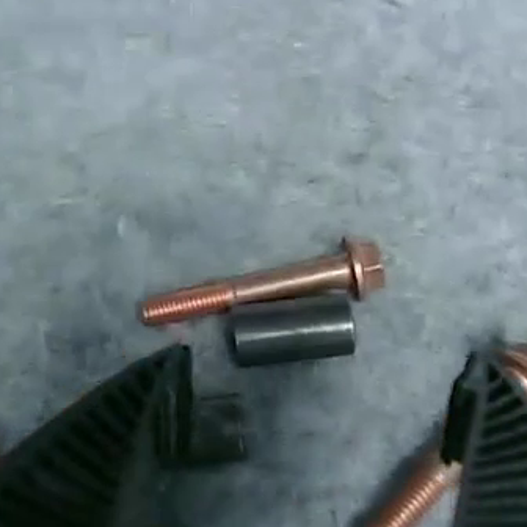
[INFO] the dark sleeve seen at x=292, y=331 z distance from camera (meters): 0.19
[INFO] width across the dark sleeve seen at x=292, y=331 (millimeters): 16
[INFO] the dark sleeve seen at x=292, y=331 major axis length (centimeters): 3
